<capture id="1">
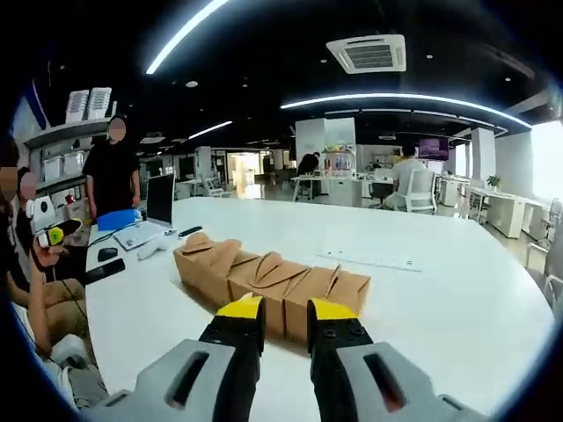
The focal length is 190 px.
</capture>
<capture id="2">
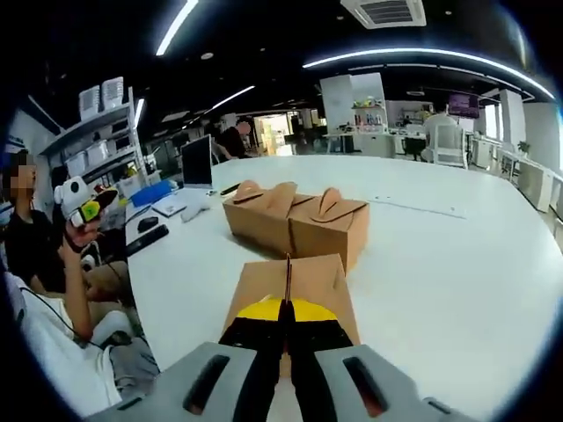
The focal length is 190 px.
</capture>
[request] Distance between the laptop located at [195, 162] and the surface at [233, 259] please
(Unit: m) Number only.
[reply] 0.687
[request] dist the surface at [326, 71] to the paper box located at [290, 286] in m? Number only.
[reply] 5.551
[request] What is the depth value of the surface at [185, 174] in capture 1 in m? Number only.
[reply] 5.088
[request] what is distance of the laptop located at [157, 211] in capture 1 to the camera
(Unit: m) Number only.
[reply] 0.772
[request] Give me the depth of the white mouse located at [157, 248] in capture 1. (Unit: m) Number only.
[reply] 0.517
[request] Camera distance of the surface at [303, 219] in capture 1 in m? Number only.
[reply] 0.808
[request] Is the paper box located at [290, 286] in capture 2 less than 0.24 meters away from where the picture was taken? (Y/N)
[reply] Y.
